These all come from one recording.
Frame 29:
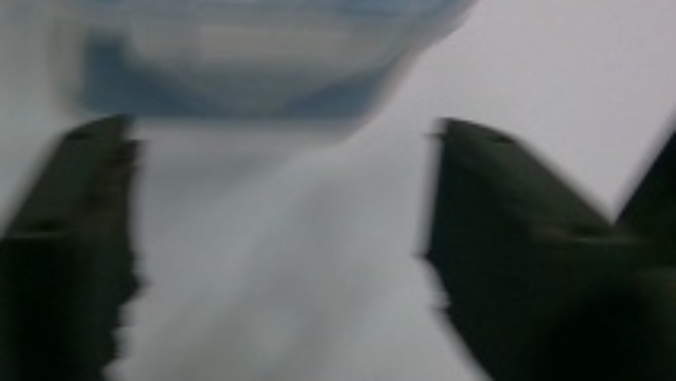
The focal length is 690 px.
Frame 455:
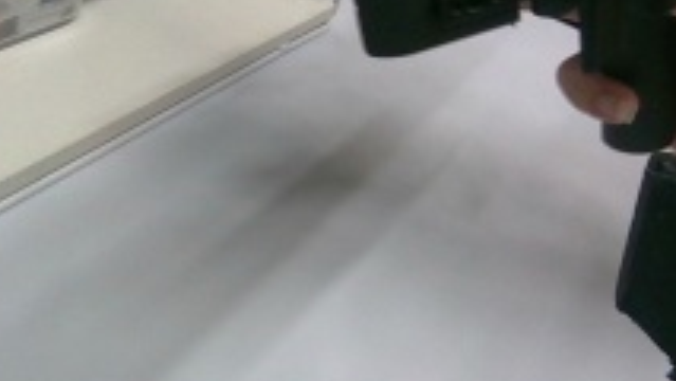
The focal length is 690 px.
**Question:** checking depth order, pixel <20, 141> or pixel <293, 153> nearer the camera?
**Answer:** Looks like pixel <20, 141>.

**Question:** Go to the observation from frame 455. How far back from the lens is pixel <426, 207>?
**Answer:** That's 30.9 cm.

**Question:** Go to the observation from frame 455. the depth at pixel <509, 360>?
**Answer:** It's about 25.8 cm away.

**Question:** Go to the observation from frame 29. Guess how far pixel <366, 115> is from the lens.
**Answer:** About 17.2 cm.

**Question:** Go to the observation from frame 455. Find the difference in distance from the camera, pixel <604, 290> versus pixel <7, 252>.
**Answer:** Pixel <604, 290> is 8.7 cm farther back.

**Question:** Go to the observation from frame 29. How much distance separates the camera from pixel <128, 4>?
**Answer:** It's roughly 10.9 cm from the lens.

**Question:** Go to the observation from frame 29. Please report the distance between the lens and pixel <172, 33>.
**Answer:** Maybe 11.6 cm.

